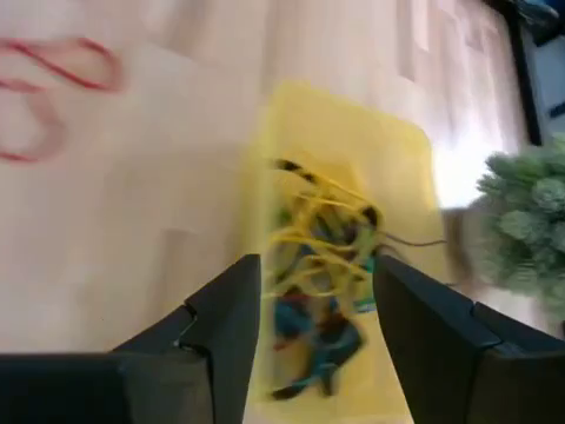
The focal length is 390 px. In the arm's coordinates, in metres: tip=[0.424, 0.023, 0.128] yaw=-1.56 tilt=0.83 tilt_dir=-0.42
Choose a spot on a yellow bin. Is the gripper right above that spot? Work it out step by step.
Yellow bin: at (347, 141)
Where the gripper would land: (207, 319)
Offset right in the picture: about 0.081 m
Offset up in the picture: about 0.123 m
Picture right, in the arm's axes = (cos(yaw), sin(yaw)) = (cos(-1.56), sin(-1.56)) = (0.011, -1.000)
Picture up, in the arm's axes = (-sin(yaw), cos(yaw)) = (1.000, 0.011)
Move = offset right * picture right + offset up * picture up = 0.081 * (0.011, -1.000) + 0.123 * (1.000, 0.011) = (0.124, -0.080) m
Goal = tip + move = (0.424, 0.023) + (0.124, -0.080) = (0.548, -0.057) m
Distance to move = sqrt(0.124^2 + (-0.080)^2) = 0.148 m
Lined up (within 0.02 m)? 0.148 >= 0.02, so no
